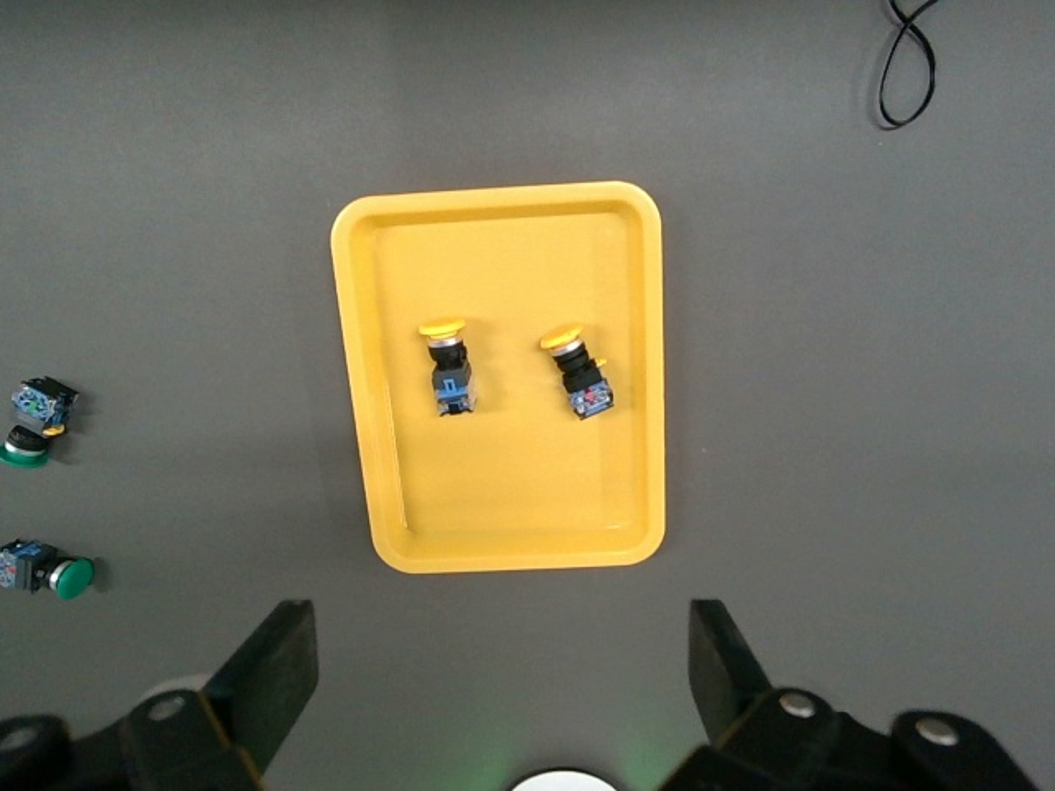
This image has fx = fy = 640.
What's the range from the camera to the yellow tray?
Answer:
About 0.596m.
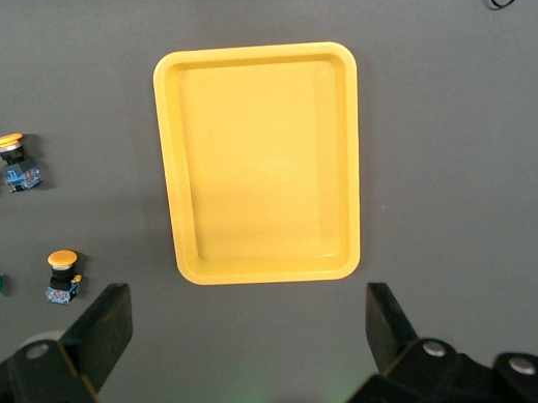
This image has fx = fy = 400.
What's the range from the camera to the yellow tray?
Answer:
About 0.565m.
